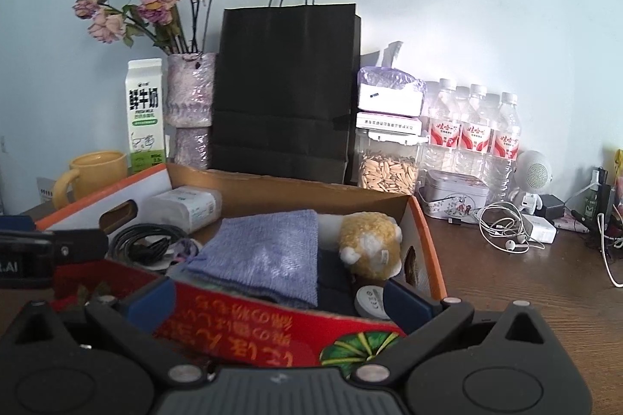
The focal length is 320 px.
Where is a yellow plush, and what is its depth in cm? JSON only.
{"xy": [369, 236], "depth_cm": 25.8}
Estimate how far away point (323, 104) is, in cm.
50.2
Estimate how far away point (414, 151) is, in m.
0.469
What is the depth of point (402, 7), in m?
0.486
